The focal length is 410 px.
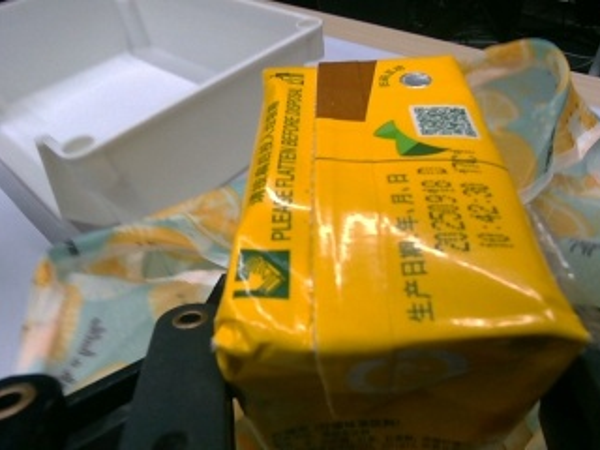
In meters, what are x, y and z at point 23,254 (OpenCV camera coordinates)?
(-0.182, 0.019, 0.285)

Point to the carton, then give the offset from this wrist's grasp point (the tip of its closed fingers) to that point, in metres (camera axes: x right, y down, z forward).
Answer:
[389, 233], offset (-0.004, -0.005, -0.047)

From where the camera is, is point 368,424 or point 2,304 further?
point 2,304

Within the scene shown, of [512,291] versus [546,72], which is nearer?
[512,291]

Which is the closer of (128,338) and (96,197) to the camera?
(128,338)

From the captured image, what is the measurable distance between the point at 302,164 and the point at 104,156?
0.586 ft

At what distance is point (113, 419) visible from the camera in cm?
7.3

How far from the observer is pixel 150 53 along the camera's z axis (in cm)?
47.2

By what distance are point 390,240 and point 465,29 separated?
6.412 ft

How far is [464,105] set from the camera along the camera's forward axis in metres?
0.083

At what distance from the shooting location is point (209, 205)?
0.681 ft

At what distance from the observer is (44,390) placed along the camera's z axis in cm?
6.4

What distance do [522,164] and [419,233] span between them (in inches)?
4.28

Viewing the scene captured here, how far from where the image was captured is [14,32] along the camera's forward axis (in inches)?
15.89

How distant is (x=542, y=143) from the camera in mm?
144

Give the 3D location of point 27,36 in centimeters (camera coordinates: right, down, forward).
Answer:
(-26.0, -18.1, 41.2)

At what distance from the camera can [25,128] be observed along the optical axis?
39.6 centimetres

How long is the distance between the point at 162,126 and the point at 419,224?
0.666ft
